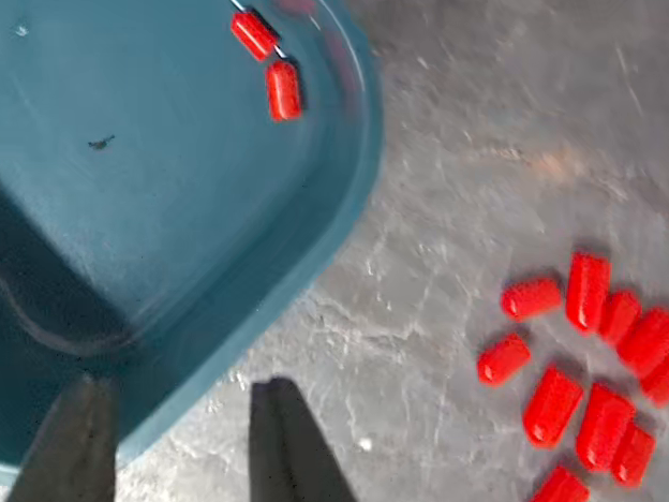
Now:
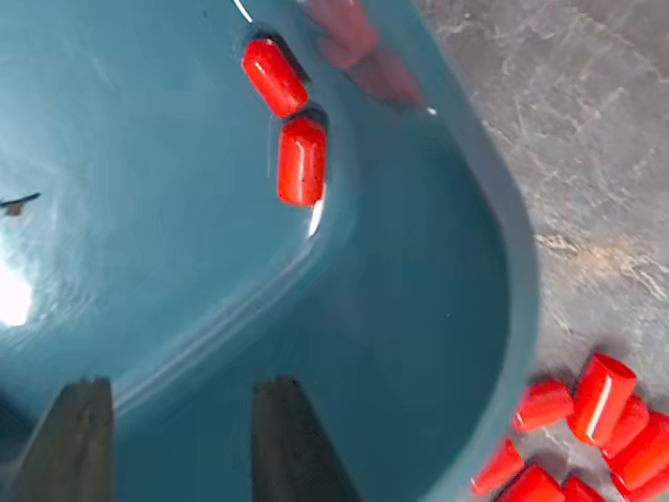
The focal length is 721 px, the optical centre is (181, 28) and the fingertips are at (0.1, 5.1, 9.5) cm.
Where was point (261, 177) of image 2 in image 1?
[257, 104]
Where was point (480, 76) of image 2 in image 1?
[408, 27]
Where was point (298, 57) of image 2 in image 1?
[272, 24]
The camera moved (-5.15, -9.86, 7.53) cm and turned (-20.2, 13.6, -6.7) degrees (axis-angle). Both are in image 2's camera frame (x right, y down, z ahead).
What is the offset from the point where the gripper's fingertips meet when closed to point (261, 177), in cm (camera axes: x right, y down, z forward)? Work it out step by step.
In image 1: (257, 104)
Lens distortion: small
Corrected for the turn = (257, 104) rotated by (20.2, -13.6, 6.7) degrees = (89, -157)
Shift in y = -157 − 177 = -334 px
Pixels from centre = -157 − 28 = -185 px
Depth = (focal length × move down − pixels from centre × move ahead) ÷ shift = (721 × (-9.86) − (-185) × 7.53) ÷ (-334) = (-7109.06 − (-1393.05)) ÷ (-334) = -5716.01 ÷ (-334) = 17.1 cm
Right of the camera ≈ 1.9 cm
Down from the camera ≈ 3.3 cm
From the fingertips = (right, down, depth) − fingertips = (1.9, 3.3, 17.1) − (0.1, 5.1, 9.5) = (1.8, -1.8, 7.6) cm
Between the fingers? no
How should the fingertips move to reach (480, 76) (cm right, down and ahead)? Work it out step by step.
In image 1: (408, 27)
Lens distortion: small
Corrected for the turn = (408, 27) rotated by (20.2, -13.6, 6.7) degrees = (250, -215)
Shift in y = -215 − 76 = -291 px
Pixels from centre = -215 − 28 = -243 px
Depth = (focal length × move down − pixels from centre × move ahead) ÷ shift = (721 × (-9.86) − (-243) × 7.53) ÷ (-291) = (-7109.06 − (-1829.79)) ÷ (-291) = -5279.27 ÷ (-291) = 18.1 cm
Right of the camera = (x − centre x) × depth ÷ focal length = (480 − 181) × 18.1 ÷ 721 = 7.5 cm
Down from the camera = (y − centre y) × depth ÷ focal length = (76 − 28) × 18.1 ÷ 721 = 1.2 cm
From the fingertips = (right, down, depth) − fingertips = (7.5, 1.2, 18.1) − (0.1, 5.1, 9.5) = (7.4, -3.9, 8.6) cm
Between the fingers? no
